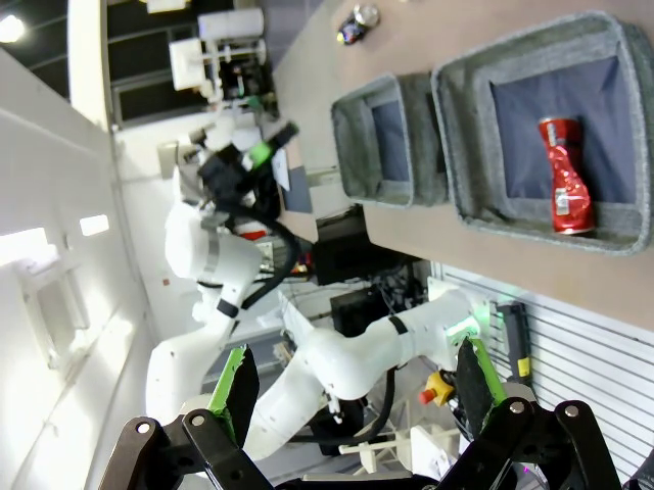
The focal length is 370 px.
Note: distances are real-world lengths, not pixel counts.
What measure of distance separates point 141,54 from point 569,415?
6.650 metres

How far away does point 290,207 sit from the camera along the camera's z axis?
2106 mm

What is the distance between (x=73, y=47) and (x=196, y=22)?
2122 mm

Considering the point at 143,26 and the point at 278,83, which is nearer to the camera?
the point at 278,83

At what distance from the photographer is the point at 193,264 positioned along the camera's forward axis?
2.047ft

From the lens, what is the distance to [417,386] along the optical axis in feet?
8.384

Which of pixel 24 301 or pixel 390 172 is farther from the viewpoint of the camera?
pixel 24 301

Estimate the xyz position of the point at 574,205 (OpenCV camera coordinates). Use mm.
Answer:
(262, -52, 330)

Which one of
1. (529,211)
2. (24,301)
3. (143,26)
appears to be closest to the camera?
(529,211)

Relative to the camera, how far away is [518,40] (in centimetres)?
31.7

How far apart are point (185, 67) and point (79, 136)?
6.120 feet

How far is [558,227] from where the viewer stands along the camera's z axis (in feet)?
1.160

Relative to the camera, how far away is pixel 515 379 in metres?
0.692

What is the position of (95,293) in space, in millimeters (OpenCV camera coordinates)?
(-2285, 383, 3239)

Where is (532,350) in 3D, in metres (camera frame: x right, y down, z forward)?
(0.428, 0.197, 0.673)

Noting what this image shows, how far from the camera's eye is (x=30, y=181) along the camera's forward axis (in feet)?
7.228

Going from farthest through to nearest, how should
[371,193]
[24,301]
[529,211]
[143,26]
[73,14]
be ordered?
1. [143,26]
2. [73,14]
3. [24,301]
4. [371,193]
5. [529,211]

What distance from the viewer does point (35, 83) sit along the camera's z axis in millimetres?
2273

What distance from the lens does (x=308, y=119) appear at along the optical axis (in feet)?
12.312

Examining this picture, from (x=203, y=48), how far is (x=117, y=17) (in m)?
1.949

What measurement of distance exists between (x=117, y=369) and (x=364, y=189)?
3.449 m

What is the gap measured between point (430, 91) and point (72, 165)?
3.928 m
